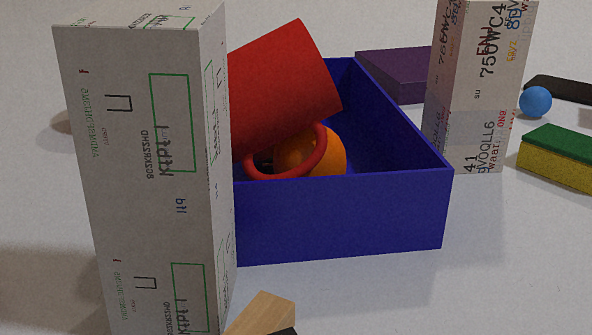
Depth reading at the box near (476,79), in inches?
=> 20.5
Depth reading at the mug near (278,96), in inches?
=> 16.8
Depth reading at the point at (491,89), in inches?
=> 20.7
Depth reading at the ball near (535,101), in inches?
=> 27.0
